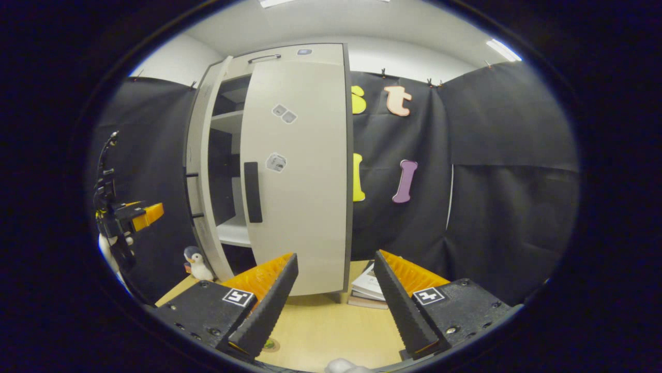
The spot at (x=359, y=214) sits 0.988 metres from the camera.
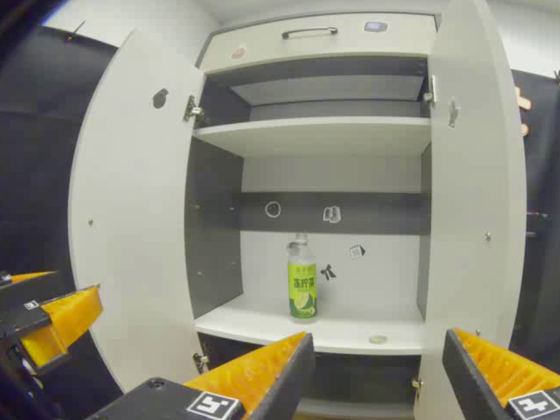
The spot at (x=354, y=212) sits 0.674 metres from the camera.
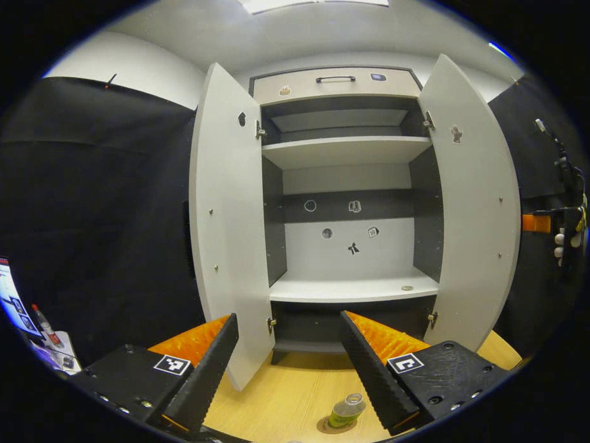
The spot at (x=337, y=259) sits 0.713 metres from the camera.
